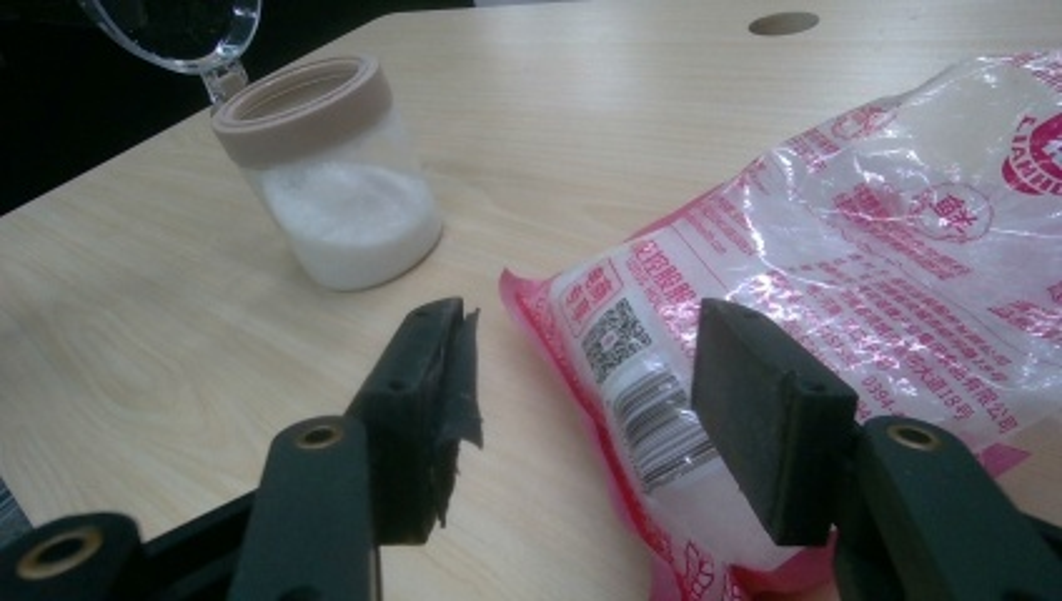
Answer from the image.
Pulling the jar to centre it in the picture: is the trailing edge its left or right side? Left.
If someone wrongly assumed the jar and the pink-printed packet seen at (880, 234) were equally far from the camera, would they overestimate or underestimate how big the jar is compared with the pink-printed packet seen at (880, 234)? Underestimate.
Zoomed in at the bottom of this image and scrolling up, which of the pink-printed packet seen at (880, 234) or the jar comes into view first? The pink-printed packet.
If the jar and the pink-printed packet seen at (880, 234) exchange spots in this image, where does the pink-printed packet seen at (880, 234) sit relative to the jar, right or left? Left.
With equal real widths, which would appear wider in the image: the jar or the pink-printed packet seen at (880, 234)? The pink-printed packet.
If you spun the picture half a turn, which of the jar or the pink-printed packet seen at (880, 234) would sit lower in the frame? The jar.
